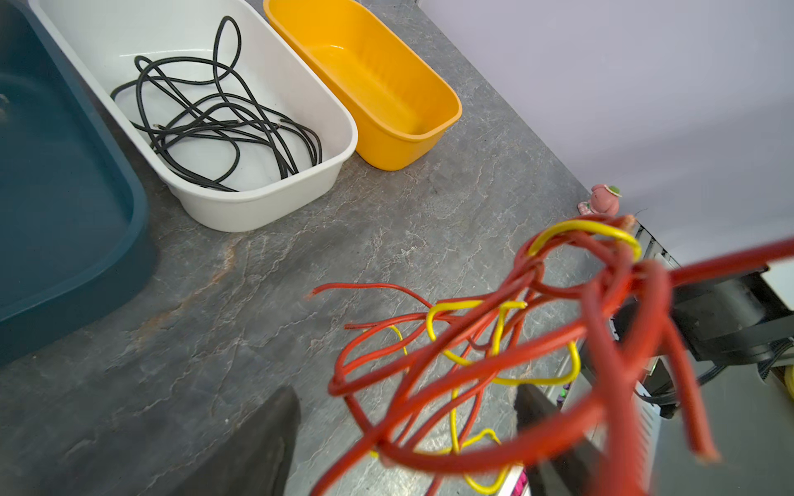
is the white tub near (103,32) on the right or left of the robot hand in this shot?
left
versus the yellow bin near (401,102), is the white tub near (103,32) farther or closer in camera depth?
closer
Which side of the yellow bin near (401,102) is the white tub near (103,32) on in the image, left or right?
left
